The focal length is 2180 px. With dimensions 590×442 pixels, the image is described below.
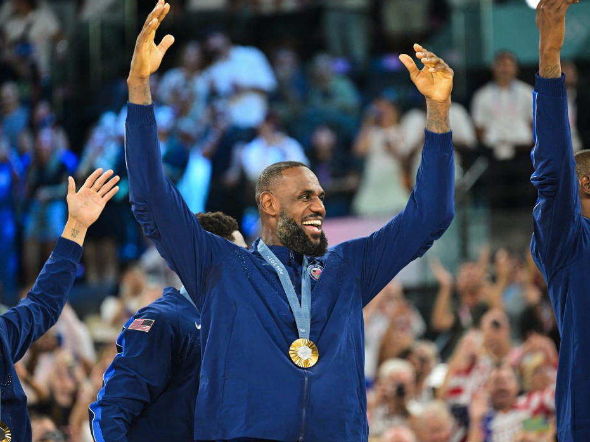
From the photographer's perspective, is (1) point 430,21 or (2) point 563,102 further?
(1) point 430,21

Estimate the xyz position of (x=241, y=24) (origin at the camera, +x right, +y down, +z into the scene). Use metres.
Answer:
(-0.53, -1.95, 21.61)

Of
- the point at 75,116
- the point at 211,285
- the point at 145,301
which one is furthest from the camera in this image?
the point at 75,116

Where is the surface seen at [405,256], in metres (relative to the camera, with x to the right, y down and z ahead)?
(0.37, 0.12, 7.26)

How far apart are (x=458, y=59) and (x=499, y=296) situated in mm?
3534

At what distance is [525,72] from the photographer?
1813cm

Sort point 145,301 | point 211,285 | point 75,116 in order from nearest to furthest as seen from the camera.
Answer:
point 211,285 → point 145,301 → point 75,116

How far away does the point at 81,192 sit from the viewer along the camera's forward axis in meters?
8.75

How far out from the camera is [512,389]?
43.5ft

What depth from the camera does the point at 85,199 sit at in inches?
343

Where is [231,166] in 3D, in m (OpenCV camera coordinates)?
(-0.57, -0.49, 19.62)

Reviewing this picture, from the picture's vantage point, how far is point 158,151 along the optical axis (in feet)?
22.3

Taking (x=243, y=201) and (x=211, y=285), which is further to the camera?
(x=243, y=201)

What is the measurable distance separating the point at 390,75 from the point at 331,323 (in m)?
13.3

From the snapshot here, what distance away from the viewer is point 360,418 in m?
6.64

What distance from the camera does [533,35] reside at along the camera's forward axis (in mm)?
18131

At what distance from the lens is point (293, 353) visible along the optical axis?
6.60 meters

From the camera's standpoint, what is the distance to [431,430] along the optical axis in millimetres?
13046

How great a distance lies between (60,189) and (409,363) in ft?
18.1

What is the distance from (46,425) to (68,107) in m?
8.30

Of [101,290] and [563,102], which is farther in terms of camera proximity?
[101,290]

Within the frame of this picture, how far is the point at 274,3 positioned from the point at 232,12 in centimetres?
44

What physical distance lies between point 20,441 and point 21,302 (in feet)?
2.99
